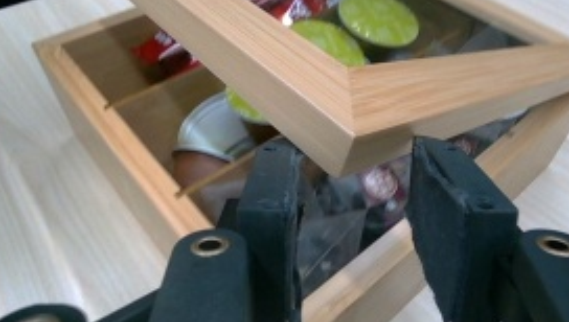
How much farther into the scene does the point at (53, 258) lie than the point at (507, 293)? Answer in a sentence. The front-to-back separation from the point at (507, 293) back to the point at (53, 258) is 19 cm.
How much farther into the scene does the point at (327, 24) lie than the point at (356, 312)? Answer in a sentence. The front-to-back separation from the point at (356, 312) back to the point at (327, 24) is 10 cm.
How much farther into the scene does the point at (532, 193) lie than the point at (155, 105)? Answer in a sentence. The front-to-back separation from the point at (155, 105) back to the point at (532, 193) is 4 cm.
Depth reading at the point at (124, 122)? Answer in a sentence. The point at (124, 122) has a depth from the camera of 22 cm.
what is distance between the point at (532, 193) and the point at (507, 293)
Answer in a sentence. The actual distance between the point at (532, 193) and the point at (507, 293) is close to 25 cm.
